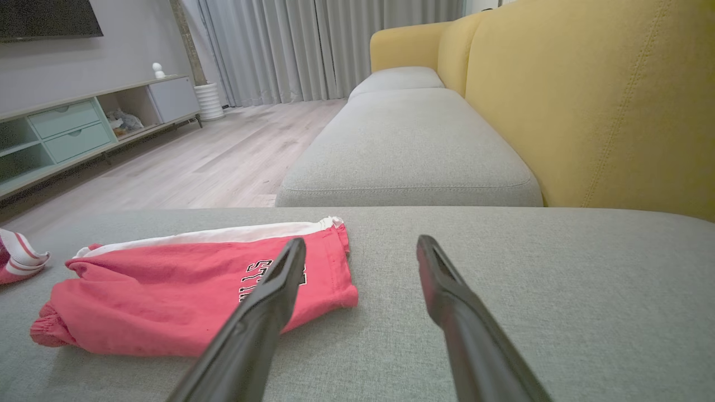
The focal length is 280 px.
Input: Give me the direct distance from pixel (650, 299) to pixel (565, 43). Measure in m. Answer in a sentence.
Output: From pixel (650, 299) to pixel (565, 43) it is 0.50 m.
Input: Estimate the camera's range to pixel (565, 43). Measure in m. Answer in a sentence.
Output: Pixel (565, 43) is at a depth of 0.49 m.
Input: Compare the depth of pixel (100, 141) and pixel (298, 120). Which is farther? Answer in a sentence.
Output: In terms of distance to the camera, between pixel (100, 141) and pixel (298, 120) the larger belongs to pixel (298, 120).
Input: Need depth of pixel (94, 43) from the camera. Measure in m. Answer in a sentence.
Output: Pixel (94, 43) has a depth from the camera of 2.06 m.
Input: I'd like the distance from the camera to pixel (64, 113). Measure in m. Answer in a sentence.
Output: Along the camera's viewing axis, pixel (64, 113) is 1.62 m out.
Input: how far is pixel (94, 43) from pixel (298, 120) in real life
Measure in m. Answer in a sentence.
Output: Measured in 3D, the distance from pixel (298, 120) to pixel (94, 43) is 1.69 m.
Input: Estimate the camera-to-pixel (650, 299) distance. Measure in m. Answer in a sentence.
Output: The depth of pixel (650, 299) is 0.22 m.
